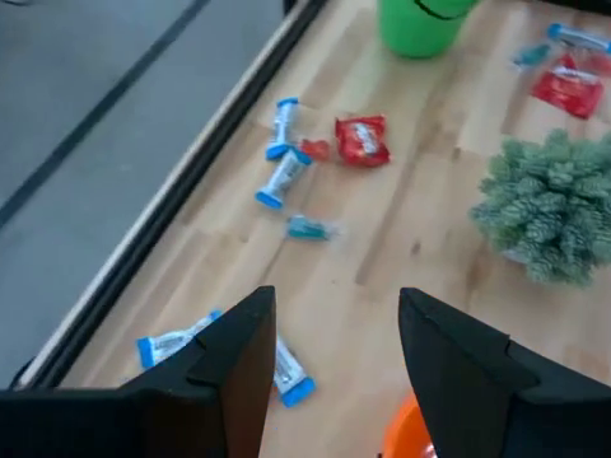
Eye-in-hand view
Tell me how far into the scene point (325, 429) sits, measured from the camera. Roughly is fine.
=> Around 39 centimeters.
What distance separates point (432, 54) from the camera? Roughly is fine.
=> About 59 centimeters from the camera.
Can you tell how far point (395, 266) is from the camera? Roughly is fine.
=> 46 centimeters, roughly.
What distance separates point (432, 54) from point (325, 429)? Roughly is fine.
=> It's about 51 centimeters.
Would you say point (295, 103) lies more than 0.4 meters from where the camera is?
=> yes
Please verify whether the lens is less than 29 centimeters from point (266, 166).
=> no
